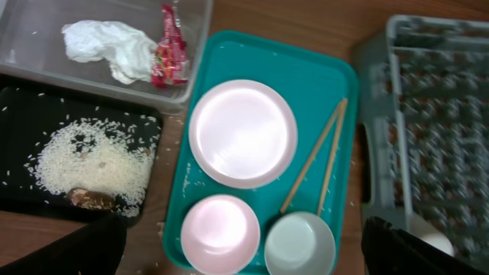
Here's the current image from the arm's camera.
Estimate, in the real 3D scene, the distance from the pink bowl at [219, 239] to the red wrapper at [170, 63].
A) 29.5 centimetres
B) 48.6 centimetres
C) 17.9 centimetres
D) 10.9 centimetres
A
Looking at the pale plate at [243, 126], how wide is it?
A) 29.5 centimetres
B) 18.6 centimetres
B
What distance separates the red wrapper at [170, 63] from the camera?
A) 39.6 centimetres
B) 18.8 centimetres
A
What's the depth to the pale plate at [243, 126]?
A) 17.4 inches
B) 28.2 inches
A
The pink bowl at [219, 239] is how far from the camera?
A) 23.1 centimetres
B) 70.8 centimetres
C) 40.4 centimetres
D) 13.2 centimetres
C
